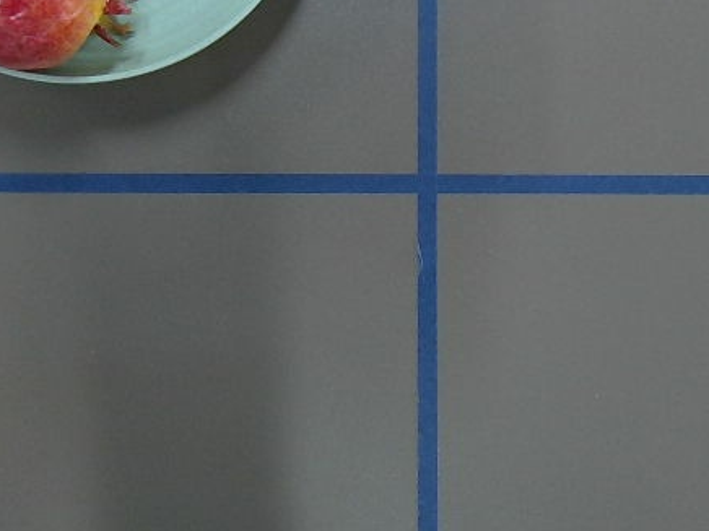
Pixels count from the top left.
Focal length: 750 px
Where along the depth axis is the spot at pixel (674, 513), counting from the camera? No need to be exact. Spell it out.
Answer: Thirty-nine centimetres.
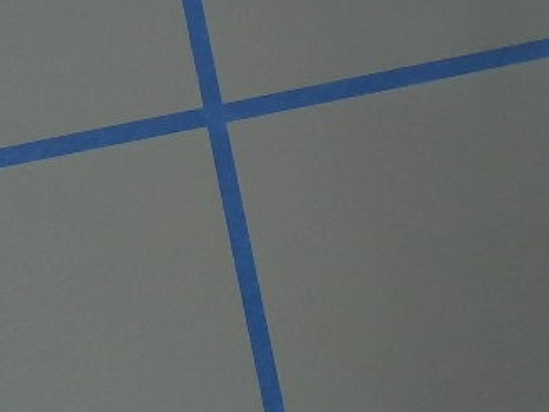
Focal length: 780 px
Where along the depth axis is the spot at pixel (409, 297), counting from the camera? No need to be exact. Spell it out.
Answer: Forty centimetres.
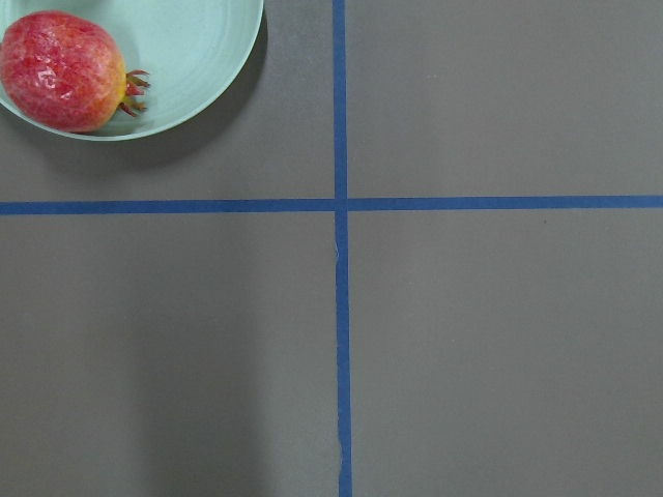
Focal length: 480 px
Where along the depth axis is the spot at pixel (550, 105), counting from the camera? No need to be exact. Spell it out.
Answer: Thirty-nine centimetres.
